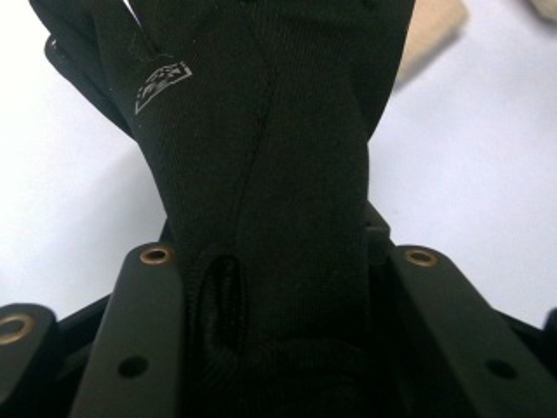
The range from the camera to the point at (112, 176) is twenty centimetres.
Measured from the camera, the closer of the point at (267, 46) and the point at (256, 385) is the point at (256, 385).
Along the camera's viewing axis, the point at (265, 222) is eight centimetres out.
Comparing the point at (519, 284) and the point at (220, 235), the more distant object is the point at (519, 284).
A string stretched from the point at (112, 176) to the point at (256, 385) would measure seventeen centimetres.
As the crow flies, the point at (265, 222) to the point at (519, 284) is seventeen centimetres.
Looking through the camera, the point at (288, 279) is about seven centimetres away.
